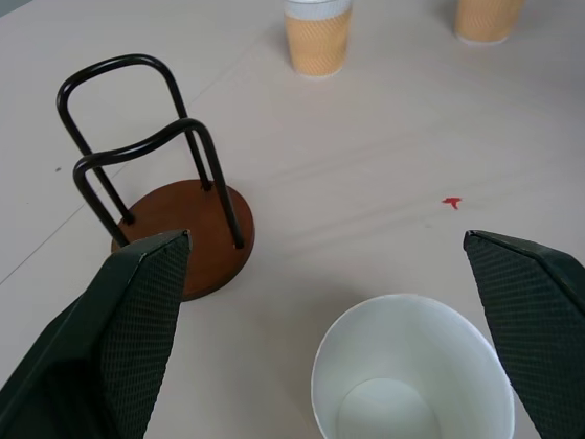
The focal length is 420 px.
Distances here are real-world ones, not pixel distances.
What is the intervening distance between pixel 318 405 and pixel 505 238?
114 mm

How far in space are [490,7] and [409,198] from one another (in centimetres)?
22.7

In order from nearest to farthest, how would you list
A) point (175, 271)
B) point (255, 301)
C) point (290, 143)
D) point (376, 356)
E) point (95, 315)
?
point (95, 315)
point (175, 271)
point (376, 356)
point (255, 301)
point (290, 143)

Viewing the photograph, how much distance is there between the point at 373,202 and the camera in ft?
1.019

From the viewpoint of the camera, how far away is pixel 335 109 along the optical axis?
0.382m

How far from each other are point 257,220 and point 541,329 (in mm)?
247

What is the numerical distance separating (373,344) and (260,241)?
0.130 metres

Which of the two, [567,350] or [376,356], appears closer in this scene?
[567,350]

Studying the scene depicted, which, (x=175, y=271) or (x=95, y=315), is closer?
(x=95, y=315)

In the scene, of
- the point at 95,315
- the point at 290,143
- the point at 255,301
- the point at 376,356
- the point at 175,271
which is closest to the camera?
the point at 95,315

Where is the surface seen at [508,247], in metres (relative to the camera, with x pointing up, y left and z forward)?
(-0.006, -0.045, 0.087)

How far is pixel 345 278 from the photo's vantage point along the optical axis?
0.899ft

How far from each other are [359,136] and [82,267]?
9.61 inches

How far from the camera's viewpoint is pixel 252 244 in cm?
29.6

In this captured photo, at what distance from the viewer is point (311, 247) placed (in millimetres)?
292

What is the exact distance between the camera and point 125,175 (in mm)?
351

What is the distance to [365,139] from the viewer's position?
352mm

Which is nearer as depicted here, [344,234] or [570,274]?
[570,274]

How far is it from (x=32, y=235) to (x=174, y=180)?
0.119 metres

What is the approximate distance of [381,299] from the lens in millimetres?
164

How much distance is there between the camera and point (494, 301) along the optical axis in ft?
0.303

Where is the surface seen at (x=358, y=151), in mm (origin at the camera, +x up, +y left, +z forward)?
(57, -55, 345)

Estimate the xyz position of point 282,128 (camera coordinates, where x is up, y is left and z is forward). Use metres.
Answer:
(0.083, 0.010, 0.371)
